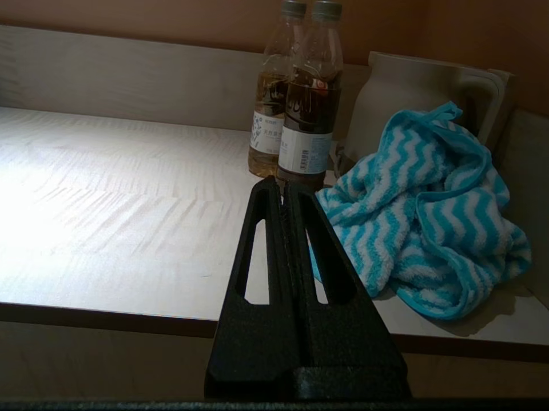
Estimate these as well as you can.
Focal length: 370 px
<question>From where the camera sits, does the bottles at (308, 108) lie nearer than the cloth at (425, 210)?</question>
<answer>no</answer>
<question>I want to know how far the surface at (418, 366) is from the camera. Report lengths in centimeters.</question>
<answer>31.3 centimeters</answer>
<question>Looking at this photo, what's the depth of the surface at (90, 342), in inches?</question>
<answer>11.3 inches</answer>
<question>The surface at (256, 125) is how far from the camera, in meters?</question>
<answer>0.533 meters</answer>
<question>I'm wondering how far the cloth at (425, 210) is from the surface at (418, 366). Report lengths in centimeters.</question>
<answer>13.6 centimeters</answer>
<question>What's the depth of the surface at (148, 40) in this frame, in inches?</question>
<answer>27.0 inches</answer>
